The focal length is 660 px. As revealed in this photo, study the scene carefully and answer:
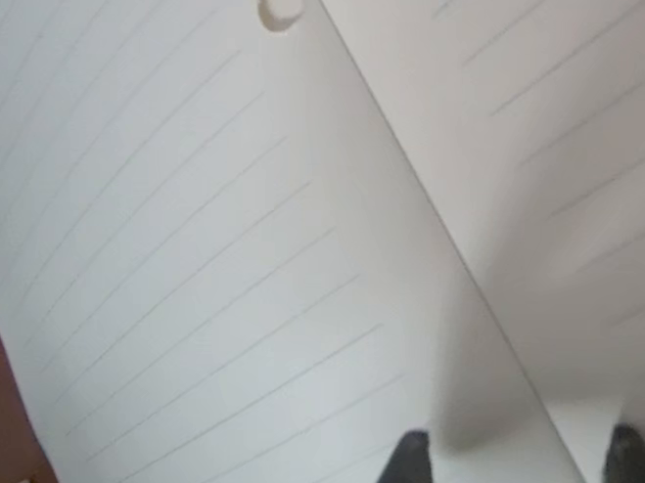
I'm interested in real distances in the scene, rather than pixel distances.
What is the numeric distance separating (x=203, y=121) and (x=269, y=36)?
0.02 meters

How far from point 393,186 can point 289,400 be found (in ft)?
0.15

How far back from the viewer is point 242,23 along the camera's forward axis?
119mm

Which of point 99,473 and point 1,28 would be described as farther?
point 99,473

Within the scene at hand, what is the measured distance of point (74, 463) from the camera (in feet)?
0.67

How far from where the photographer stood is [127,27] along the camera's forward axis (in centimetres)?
13.8

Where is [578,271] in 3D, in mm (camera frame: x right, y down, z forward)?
(36, 5, 90)

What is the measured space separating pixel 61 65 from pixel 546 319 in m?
0.11

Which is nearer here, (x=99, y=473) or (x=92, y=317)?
(x=92, y=317)

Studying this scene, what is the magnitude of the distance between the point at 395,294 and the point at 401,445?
0.077ft

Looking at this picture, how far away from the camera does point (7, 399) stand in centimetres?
22.7

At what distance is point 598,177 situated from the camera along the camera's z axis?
8.4cm

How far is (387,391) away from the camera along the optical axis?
121 millimetres

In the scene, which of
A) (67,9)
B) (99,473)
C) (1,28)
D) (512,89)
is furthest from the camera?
(99,473)

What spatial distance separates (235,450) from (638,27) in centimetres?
10.8

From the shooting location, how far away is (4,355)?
0.726 feet

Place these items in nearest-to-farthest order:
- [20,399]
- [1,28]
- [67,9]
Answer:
[67,9], [1,28], [20,399]

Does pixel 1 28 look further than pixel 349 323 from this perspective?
Yes

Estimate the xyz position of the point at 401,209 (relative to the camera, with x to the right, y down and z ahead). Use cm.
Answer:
(1.3, -0.5, 10.8)

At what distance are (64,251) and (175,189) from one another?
45 mm

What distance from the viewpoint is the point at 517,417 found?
0.10 metres

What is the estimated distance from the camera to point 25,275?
0.19 meters

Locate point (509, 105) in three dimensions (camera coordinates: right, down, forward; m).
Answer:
(0.026, -0.018, 0.090)
